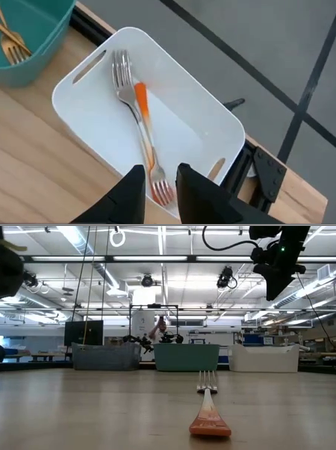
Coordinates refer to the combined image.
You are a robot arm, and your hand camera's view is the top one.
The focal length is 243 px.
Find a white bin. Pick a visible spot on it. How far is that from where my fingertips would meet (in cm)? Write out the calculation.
Where the fingertips would meet: pixel (164, 173), depth ≈ 10.9 cm
White bin: pixel (217, 118), depth ≈ 30.4 cm
Forward = object depth - fingertip depth = 30.4 - 10.9 = 19.5 cm
Right of the fingertips ≈ 8.5 cm
Down from the fingertips ≈ -3.5 cm
Total distance = √(forward² + right² + down²) = √(19.5² + 8.5² + (-3.5)²) = 21.6 cm
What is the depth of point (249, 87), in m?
1.503
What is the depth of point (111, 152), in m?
0.309
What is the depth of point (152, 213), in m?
0.311
